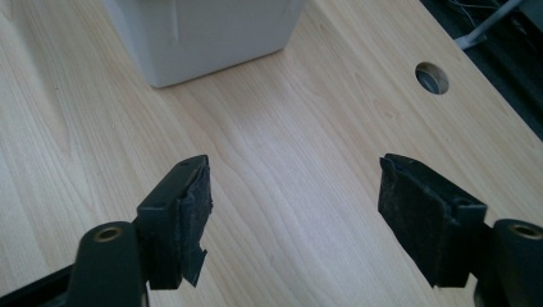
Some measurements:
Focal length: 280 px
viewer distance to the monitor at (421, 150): No monitor visible.
box pixel: (199, 31)
